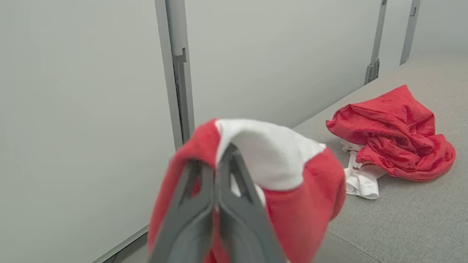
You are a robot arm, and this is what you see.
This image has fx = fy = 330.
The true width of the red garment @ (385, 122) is 155 mm.
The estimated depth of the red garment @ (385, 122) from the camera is 517 mm.
